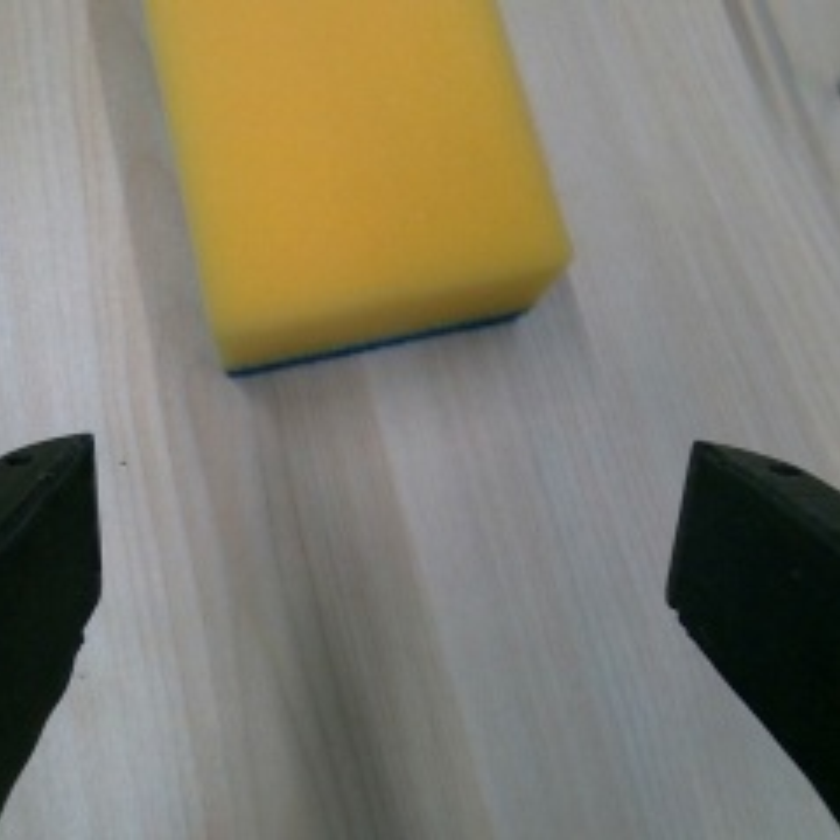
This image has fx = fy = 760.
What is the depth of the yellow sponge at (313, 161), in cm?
14.7
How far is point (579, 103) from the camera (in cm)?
18.4
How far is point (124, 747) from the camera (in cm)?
15.7
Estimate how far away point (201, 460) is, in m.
0.167
